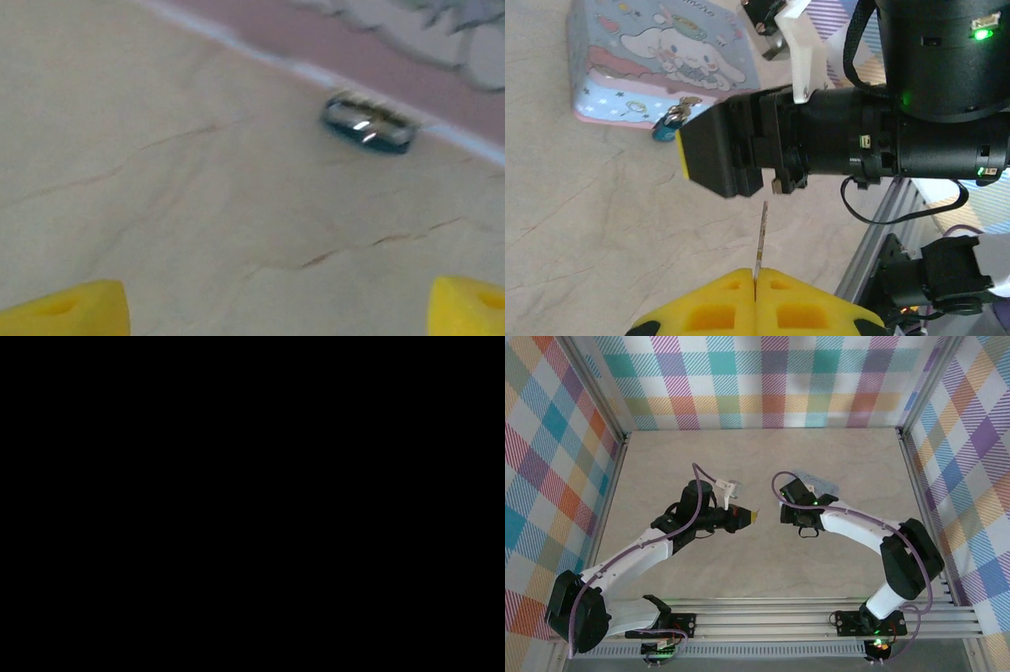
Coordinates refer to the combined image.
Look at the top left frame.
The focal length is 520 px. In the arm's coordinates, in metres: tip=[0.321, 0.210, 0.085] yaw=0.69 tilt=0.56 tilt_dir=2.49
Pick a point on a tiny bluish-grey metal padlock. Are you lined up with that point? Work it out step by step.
Tiny bluish-grey metal padlock: at (370, 122)
Spot straight below the gripper: (305, 239)
Error right in the image ≈ 0.019 m
Error up in the image ≈ 0.034 m
Image right, in the arm's axes = (cos(yaw), sin(yaw)) = (cos(0.69), sin(0.69)) = (0.771, 0.637)
Image up, in the arm's axes = (-sin(yaw), cos(yaw)) = (-0.637, 0.771)
Move = error right × image right + error up × image up = 0.019 × (0.771, 0.637) + 0.034 × (-0.637, 0.771) = (-0.007, 0.038) m
New position = tip + move = (0.321, 0.210) + (-0.007, 0.038) = (0.314, 0.248) m
Distance to move = √((-0.007)² + 0.038²) = 0.039 m
Lined up (within 0.02 m)? 0.039 ≥ 0.02, so no
